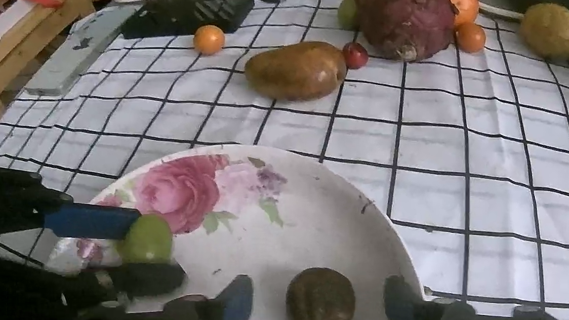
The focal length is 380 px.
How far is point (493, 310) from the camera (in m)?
0.176
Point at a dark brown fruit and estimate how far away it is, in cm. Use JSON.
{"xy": [321, 304], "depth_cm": 16.2}
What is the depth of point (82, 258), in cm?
18.6
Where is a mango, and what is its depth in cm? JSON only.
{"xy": [295, 70], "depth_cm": 25.3}
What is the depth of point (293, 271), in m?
0.192
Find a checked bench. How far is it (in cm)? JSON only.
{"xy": [451, 154], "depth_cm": 23.8}
